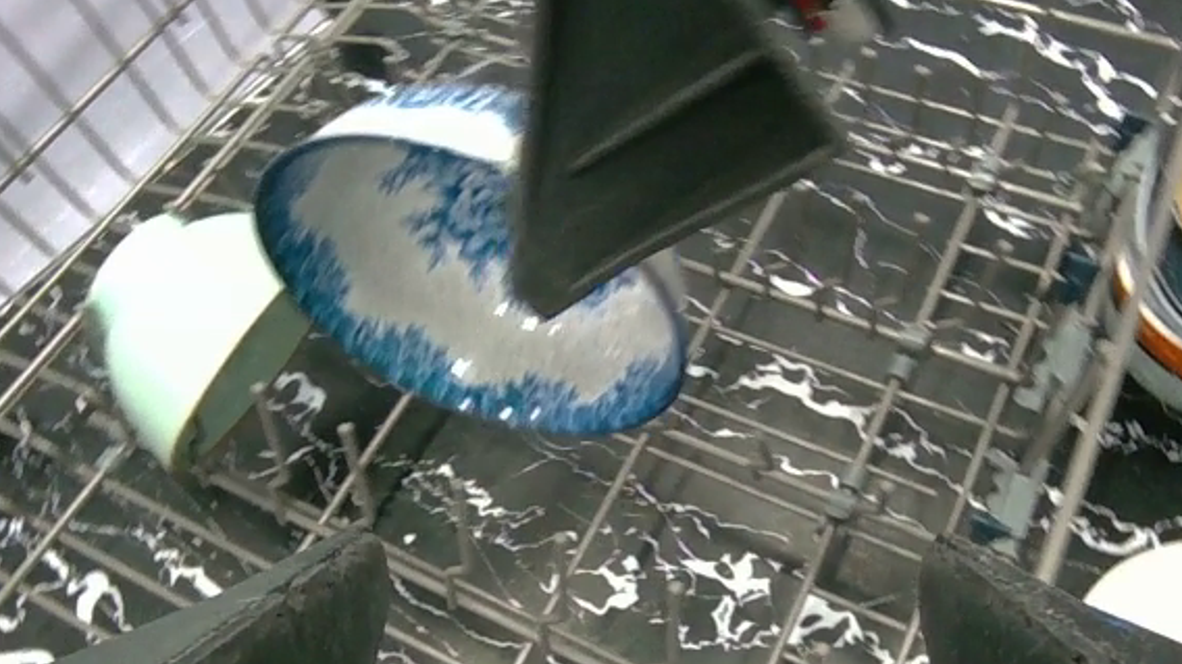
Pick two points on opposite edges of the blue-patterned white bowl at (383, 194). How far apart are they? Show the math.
Real span ≈ 11.2 cm
Opposite edges: (334, 122), (623, 427)
Span in the image = √((623 - 334)² + (427 - 122)²) = 420 px
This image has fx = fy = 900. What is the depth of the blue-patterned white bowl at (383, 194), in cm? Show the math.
Depth = focal length × real span / span in the image = 900 × 11.2 / 420 = 24.0 cm
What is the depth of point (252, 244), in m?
0.341
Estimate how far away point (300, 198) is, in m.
0.238
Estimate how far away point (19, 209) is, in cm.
45.4
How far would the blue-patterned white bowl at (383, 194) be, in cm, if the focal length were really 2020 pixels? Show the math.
Depth = focal length × real span / span in the image = 2020 × 11.2 / 420 = 53.9 cm
